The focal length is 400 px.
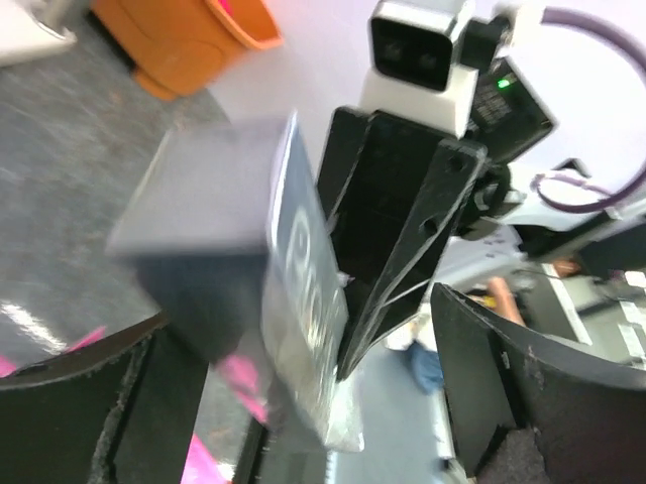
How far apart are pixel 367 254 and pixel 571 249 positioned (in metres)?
0.411

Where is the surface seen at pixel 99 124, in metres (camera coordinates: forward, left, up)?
(0.453, 0.265, 0.138)

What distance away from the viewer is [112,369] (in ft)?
0.255

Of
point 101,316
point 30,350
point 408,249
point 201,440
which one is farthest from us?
point 201,440

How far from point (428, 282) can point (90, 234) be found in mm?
324

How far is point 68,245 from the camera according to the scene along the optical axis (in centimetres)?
34.9

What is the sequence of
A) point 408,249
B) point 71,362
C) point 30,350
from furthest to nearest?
1. point 30,350
2. point 408,249
3. point 71,362

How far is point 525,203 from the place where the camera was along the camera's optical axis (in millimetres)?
372

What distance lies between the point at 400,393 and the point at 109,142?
716 millimetres

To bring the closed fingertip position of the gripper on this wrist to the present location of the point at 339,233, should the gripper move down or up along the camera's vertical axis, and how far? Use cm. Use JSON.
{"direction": "up", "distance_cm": 2.5}

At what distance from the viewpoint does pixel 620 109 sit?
738mm

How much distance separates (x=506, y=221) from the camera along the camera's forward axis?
1.310ft

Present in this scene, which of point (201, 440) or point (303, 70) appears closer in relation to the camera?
point (201, 440)

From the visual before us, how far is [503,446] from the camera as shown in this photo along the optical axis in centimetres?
8.7

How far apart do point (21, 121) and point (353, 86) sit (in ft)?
1.792

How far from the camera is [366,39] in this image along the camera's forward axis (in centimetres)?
71.7

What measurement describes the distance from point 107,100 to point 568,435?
0.565 m

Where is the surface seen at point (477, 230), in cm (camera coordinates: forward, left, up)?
(33.5, -12.7, 1.1)

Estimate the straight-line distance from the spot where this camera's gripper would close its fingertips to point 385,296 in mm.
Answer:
46

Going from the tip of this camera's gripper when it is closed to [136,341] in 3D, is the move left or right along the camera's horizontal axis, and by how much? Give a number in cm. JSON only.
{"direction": "left", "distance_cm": 4.3}

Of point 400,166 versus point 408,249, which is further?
point 400,166

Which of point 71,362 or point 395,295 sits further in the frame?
point 395,295

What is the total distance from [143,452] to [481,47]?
7.86 inches

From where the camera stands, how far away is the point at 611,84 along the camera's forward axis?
71.6 centimetres

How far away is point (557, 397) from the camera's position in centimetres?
6.5

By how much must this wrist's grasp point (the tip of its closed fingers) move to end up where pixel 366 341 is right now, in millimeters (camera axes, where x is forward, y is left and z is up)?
(47, -21, -30)

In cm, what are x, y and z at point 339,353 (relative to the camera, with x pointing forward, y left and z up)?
(17.7, -0.5, -4.9)
